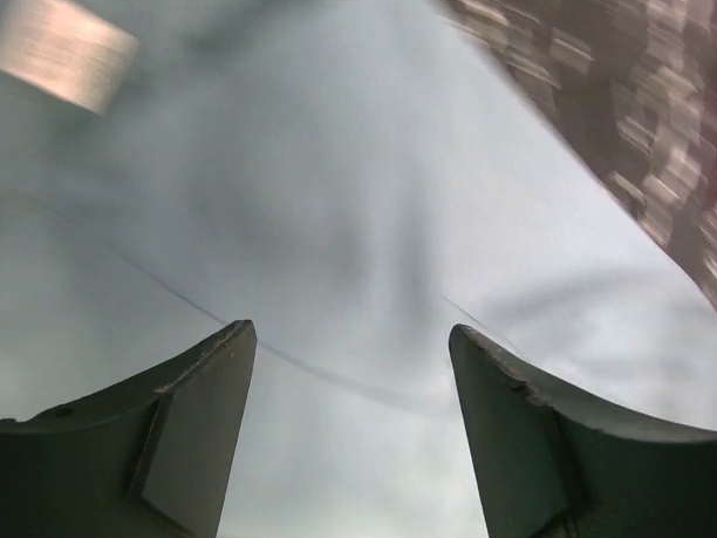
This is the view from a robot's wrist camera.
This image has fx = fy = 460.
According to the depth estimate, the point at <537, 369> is 106 millimetres from the camera.
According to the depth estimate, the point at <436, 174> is 221 millimetres from the camera.
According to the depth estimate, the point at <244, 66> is 167 millimetres from the camera.
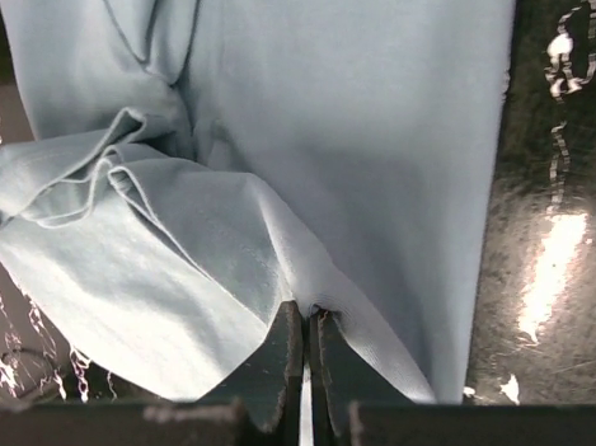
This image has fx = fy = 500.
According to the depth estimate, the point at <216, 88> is 225 millimetres from the camera.
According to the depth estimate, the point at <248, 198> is 190 millimetres from the camera.
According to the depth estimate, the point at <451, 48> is 170 millimetres from the camera.
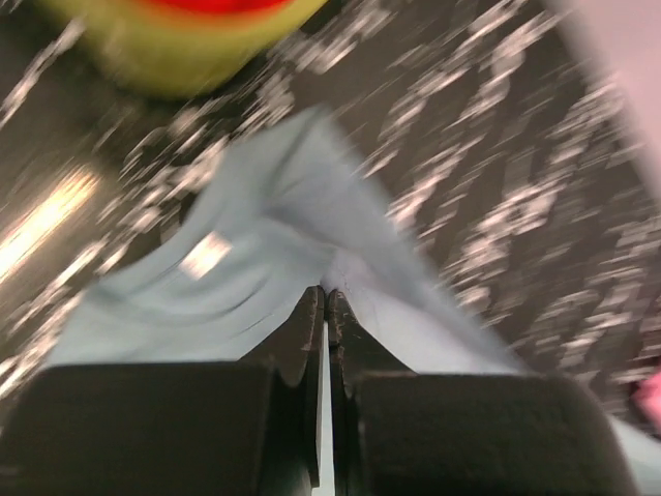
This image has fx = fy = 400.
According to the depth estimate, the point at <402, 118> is 393 millimetres from the camera.
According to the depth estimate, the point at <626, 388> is 569 millimetres from the camera.
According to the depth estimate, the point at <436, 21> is 400 millimetres from the camera.
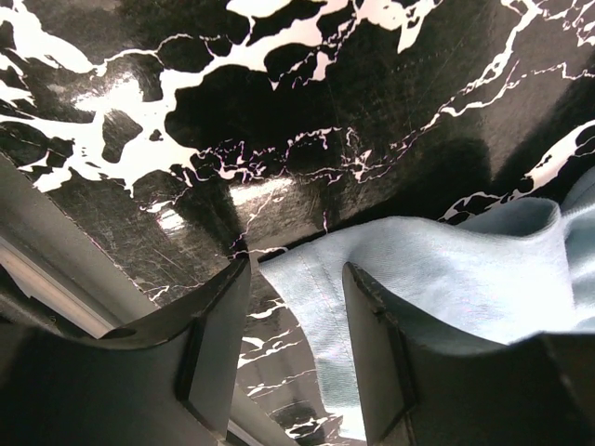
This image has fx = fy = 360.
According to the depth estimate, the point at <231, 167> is 118 millimetres from the camera.
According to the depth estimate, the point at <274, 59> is 99 millimetres from the camera.
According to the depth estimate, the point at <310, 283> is 155 millimetres from the camera.
